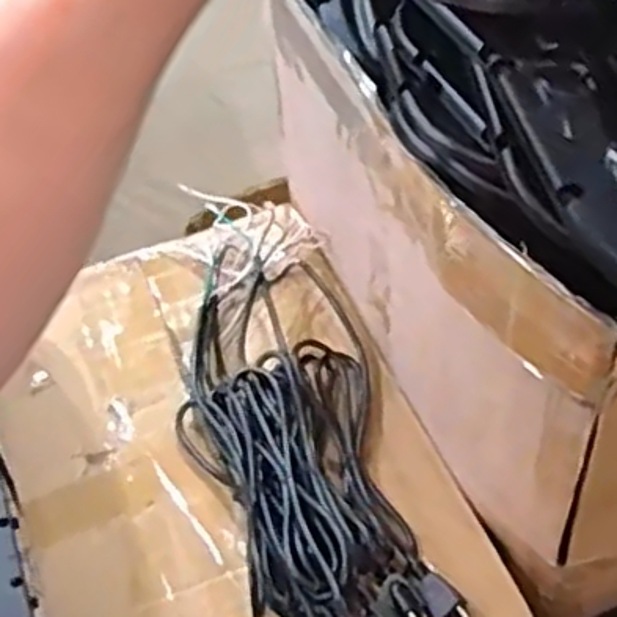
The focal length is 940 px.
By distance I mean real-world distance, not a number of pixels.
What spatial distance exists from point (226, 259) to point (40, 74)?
1.934 feet

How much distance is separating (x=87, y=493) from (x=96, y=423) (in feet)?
0.234

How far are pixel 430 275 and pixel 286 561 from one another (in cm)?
24.9

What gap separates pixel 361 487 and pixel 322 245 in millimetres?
265

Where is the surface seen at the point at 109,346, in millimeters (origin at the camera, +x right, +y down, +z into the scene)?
(-190, 39, 923)

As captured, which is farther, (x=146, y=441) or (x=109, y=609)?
(x=146, y=441)

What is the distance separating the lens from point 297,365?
863mm

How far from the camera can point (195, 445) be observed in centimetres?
83.7

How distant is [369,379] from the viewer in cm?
85.0

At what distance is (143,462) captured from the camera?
2.738 feet

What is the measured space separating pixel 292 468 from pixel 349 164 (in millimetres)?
253

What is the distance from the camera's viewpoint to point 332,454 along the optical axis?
81.4cm

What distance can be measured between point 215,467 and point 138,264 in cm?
26.8

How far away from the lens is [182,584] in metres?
0.752

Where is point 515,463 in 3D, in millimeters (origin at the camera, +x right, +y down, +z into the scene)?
(149, 112, 662)

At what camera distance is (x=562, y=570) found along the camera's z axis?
691 millimetres

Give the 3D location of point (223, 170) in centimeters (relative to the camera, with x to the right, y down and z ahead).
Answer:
(-22.7, -37.0, 265.9)

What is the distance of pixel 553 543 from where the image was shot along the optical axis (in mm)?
673

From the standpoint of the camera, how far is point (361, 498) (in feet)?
2.575
